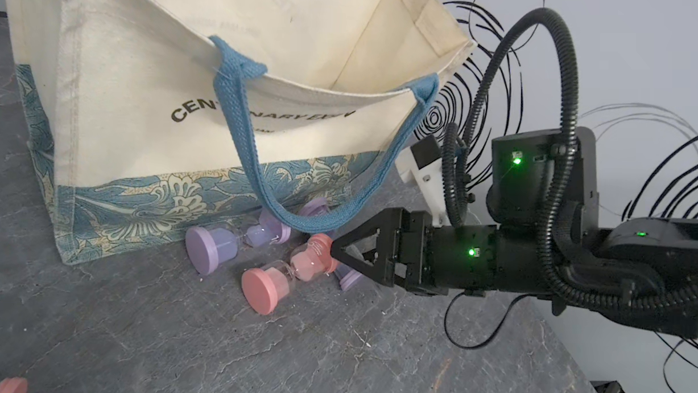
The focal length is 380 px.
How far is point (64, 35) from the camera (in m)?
0.181
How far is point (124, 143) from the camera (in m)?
0.260
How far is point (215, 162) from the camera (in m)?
0.325
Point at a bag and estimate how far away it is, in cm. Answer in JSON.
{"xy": [188, 84], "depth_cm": 25.0}
